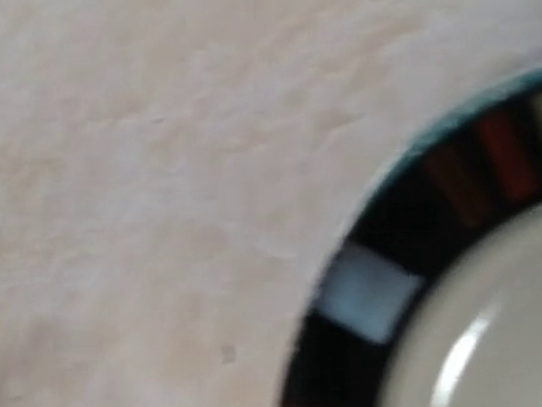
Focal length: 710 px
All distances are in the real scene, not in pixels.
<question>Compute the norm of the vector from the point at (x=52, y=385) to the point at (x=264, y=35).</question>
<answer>22.1 cm</answer>
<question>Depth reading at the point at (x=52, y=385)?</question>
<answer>37.9 cm</answer>
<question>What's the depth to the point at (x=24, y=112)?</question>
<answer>47.1 cm</answer>
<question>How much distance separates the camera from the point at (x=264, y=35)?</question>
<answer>34.4 cm</answer>
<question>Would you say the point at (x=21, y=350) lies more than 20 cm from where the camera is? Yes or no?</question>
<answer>Yes</answer>
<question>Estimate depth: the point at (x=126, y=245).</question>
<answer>36.9 cm</answer>
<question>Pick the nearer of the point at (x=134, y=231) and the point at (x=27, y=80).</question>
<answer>The point at (x=134, y=231)</answer>
